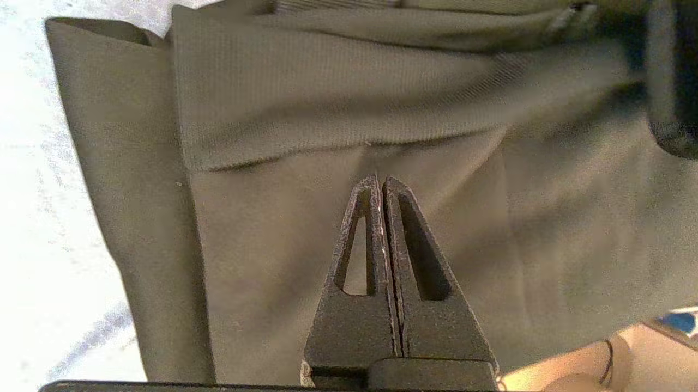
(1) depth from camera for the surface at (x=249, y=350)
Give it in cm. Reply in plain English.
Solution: Close to 16.0 cm.
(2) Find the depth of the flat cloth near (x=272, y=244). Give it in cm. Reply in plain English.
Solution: Around 16.1 cm.
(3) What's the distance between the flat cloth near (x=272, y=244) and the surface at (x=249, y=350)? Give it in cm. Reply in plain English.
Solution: Straight line: 5.0 cm.
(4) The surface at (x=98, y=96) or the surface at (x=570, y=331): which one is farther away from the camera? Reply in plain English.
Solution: Probably the surface at (x=570, y=331).
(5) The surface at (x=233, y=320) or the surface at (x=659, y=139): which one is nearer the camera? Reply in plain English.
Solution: the surface at (x=233, y=320)
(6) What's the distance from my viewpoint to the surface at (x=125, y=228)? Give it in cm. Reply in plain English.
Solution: Maybe 15.2 cm.
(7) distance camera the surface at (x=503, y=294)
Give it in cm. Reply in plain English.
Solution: The camera is 23.4 cm from the surface at (x=503, y=294).
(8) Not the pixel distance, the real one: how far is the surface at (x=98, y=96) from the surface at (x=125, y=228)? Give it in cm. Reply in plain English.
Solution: Somewhere around 5.6 cm.
